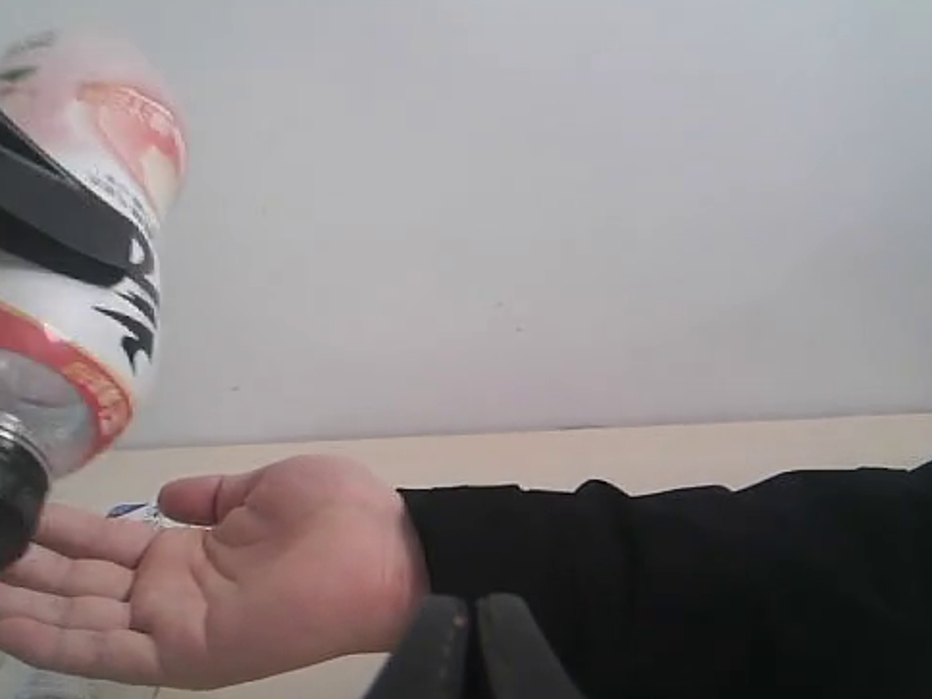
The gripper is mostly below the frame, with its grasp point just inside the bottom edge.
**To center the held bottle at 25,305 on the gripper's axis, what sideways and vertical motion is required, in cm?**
left by 8.6 cm; up by 2.6 cm

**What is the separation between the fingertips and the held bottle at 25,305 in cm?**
12.2 cm

